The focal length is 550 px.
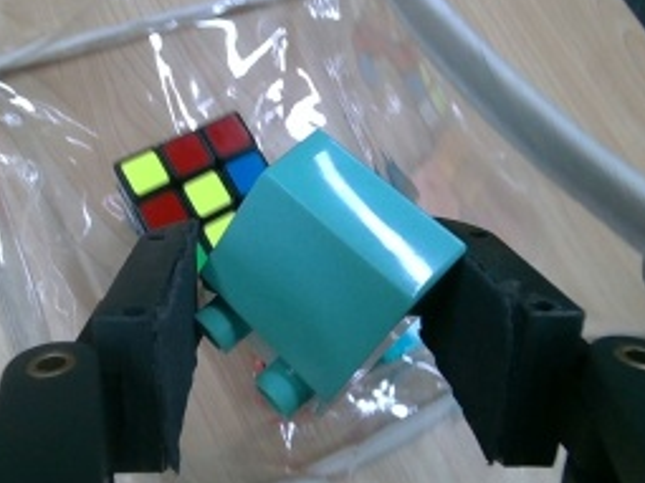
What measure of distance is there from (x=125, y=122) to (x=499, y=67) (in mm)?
230

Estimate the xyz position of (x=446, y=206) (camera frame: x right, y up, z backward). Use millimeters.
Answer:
(65, 19, -301)

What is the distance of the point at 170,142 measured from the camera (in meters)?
0.213

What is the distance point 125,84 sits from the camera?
27.5 cm

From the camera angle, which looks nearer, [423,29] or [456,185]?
[423,29]

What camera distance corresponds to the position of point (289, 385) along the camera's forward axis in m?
0.092

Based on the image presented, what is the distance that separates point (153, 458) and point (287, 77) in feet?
0.837

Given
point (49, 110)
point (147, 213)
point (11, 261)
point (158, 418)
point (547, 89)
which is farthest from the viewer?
point (547, 89)

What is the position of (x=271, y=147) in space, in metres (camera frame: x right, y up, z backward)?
(-0.027, 0.049, -0.285)

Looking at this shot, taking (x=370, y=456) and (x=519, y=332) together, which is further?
(x=370, y=456)

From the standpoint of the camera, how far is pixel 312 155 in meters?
0.088

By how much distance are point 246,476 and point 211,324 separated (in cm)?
17.4

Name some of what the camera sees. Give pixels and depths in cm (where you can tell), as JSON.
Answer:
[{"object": "crinkled clear bag", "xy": [110, 82]}, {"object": "glossy teal block", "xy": [327, 261], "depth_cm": 8.4}]

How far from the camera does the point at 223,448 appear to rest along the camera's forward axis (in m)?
0.243

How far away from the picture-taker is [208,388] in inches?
9.75

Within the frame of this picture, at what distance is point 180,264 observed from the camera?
0.283 feet

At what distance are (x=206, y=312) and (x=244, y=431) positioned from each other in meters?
0.169

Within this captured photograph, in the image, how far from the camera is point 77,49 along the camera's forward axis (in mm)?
270
